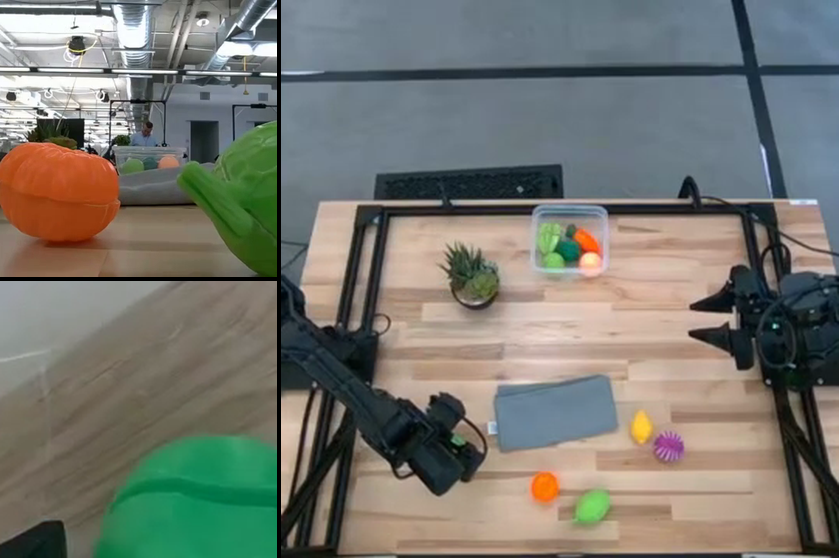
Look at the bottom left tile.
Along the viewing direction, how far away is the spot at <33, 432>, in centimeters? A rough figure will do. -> about 12 cm
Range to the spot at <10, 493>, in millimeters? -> about 125 mm
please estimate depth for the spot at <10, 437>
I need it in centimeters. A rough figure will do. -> about 12 cm
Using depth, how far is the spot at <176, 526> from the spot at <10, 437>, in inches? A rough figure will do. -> about 2 in
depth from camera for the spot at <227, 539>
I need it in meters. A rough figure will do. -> about 0.09 m
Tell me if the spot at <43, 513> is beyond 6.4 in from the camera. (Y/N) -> N
